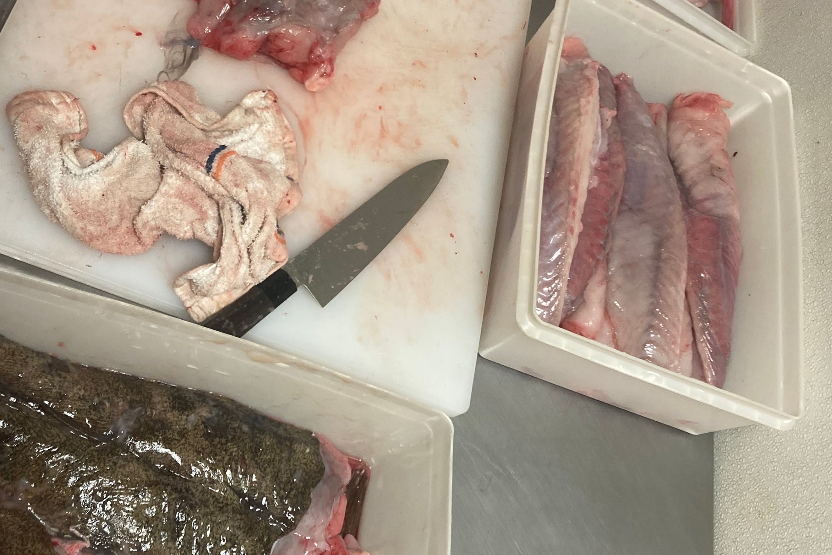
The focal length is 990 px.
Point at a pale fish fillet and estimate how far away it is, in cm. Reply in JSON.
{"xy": [707, 223], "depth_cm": 101.1}
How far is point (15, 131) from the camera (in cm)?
77.2
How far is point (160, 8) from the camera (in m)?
0.876
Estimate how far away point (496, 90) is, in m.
1.020
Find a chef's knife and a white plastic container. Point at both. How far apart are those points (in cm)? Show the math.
Chef's knife: pixel (335, 252), depth ~ 85.6 cm
White plastic container: pixel (759, 210), depth ~ 103.6 cm
Gap in the image plane ~ 42.8 cm
Depth gap = 103.6 - 85.6 = 18.0 cm
Total distance = sqrt(gap in the image plane**2 + depth gap**2) = sqrt(42.8**2 + 18.0**2) = 46.4 cm
